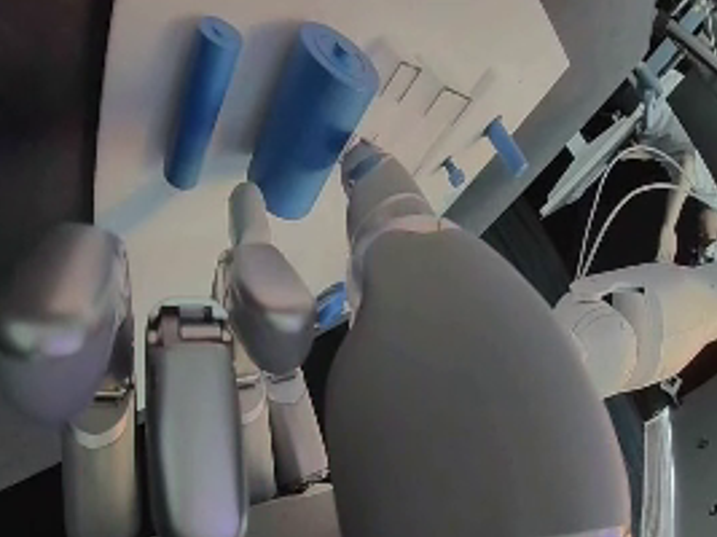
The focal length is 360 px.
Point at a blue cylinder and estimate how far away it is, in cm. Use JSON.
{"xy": [218, 46], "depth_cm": 9.1}
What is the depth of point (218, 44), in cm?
9.1
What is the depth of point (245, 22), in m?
0.106
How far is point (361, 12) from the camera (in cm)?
12.8
